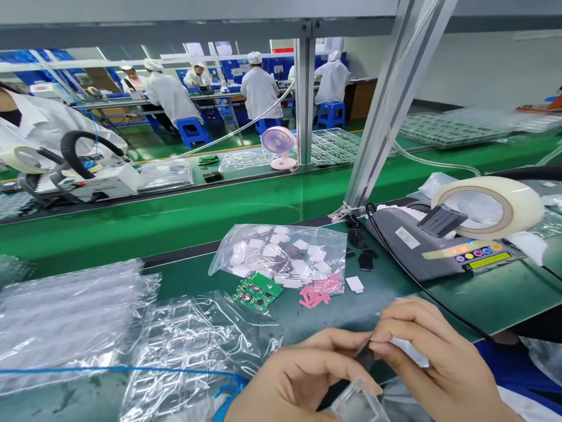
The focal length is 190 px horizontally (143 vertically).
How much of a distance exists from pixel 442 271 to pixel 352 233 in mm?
193

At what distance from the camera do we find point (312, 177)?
0.800 metres

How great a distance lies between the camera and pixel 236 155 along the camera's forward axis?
915 millimetres

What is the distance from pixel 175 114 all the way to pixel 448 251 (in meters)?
3.592

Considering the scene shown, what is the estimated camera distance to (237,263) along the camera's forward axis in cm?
41.2

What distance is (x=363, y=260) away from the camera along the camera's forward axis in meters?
0.403

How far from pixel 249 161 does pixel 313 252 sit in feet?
2.087

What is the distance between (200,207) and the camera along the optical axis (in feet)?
3.032

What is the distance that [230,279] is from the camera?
1.297 feet

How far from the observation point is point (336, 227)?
0.485 metres

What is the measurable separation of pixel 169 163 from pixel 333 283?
33.35 inches

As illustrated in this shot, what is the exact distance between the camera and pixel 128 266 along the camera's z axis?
395 mm

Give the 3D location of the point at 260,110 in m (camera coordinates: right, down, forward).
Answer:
(-0.297, -2.019, 2.822)

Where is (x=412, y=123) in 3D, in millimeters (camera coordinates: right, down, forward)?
(762, -673, 1022)

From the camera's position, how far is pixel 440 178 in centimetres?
38.0

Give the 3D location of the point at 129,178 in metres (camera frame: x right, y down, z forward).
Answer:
(-0.527, -0.151, 0.685)
